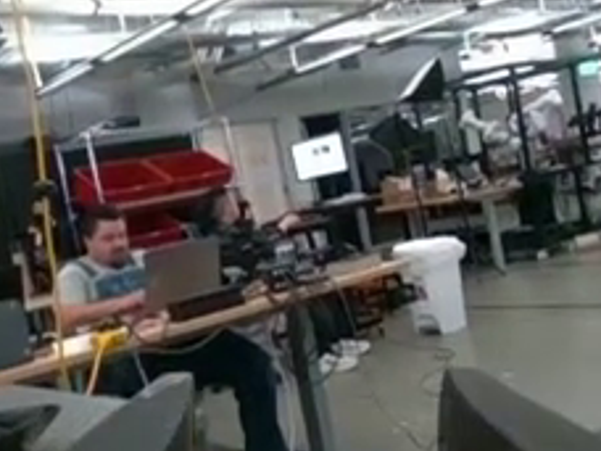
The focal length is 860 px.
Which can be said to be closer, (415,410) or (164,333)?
(164,333)

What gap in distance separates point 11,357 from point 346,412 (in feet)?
6.497

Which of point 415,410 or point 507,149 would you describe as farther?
point 507,149

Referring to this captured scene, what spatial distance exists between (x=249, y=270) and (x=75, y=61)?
2.355 meters

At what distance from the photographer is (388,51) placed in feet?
17.494

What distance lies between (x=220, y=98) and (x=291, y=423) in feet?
7.913

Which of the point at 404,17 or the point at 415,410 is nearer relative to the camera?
the point at 415,410

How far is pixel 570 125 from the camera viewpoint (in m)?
5.396

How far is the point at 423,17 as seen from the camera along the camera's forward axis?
5301 millimetres

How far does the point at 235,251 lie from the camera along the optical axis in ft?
10.019

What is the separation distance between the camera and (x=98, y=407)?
603 millimetres

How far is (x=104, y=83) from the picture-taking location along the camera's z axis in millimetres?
4927

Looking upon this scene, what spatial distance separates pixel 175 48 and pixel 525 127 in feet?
7.132

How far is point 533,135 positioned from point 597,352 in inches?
70.47

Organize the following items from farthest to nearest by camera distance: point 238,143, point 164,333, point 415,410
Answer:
point 238,143, point 415,410, point 164,333

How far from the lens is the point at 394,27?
5.283 metres

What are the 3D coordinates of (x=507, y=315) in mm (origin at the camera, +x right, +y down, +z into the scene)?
(1185, 524, 5066)

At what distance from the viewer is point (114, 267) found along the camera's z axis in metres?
2.703

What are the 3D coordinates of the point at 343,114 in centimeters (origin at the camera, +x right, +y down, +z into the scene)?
(24.8, -66.3, 524.5)

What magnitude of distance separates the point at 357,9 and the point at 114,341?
3386 millimetres

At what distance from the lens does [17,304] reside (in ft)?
7.179

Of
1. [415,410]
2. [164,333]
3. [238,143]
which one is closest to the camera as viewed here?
[164,333]

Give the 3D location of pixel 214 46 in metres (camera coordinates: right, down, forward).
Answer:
(-0.520, -1.060, 5.108)
